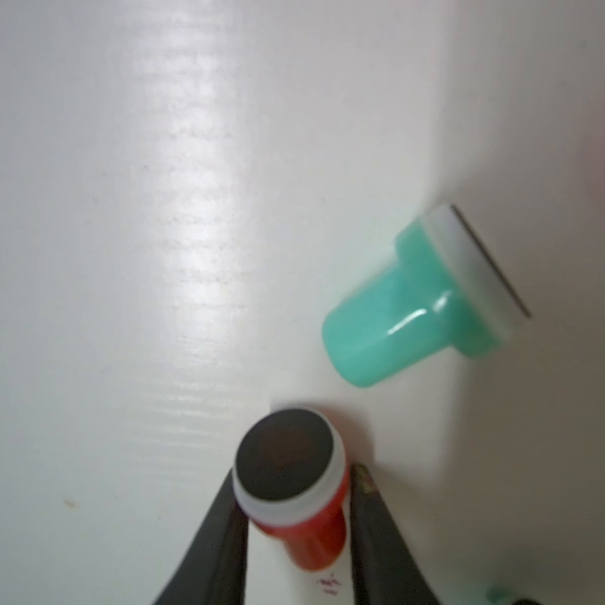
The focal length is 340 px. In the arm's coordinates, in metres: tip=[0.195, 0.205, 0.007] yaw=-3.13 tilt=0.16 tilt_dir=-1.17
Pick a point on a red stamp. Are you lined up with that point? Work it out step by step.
Red stamp: at (311, 533)
Going straight down, the gripper lands at: (301, 489)
Gap right in the picture: about 0.003 m
Gap up in the picture: about 0.010 m (as if seen from straight overhead; perspective puts the point's pixel below the landing spot)
Picture right, in the arm's axes = (cos(yaw), sin(yaw)) = (cos(-3.13), sin(-3.13)) = (-1.000, -0.012)
Picture up, in the arm's axes = (-sin(yaw), cos(yaw)) = (0.012, -1.000)
Move = gap right * picture right + gap up * picture up = 0.003 * (-1.000, -0.012) + 0.010 * (0.012, -1.000) = (-0.003, -0.010) m
Goal = tip + move = (0.195, 0.205) + (-0.003, -0.010) = (0.192, 0.195) m
Distance to move = sqrt((-0.003)^2 + (-0.010)^2) = 0.010 m
Lined up (within 0.02 m)? 0.010 < 0.02, so yes
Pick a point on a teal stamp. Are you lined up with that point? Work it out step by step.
Teal stamp: at (400, 313)
Going straight down, the gripper lands at: (301, 489)
Gap right in the picture: about 0.019 m
Gap up in the picture: about 0.056 m
Picture right, in the arm's axes = (cos(yaw), sin(yaw)) = (cos(-3.13), sin(-3.13)) = (-1.000, -0.012)
Picture up, in the arm's axes = (-sin(yaw), cos(yaw)) = (0.012, -1.000)
Move = gap right * picture right + gap up * picture up = 0.019 * (-1.000, -0.012) + 0.056 * (0.012, -1.000) = (-0.018, -0.056) m
Goal = tip + move = (0.195, 0.205) + (-0.018, -0.056) = (0.177, 0.149) m
Distance to move = sqrt((-0.018)^2 + (-0.056)^2) = 0.059 m
Lined up (within 0.02 m)? 0.059 >= 0.02, so no
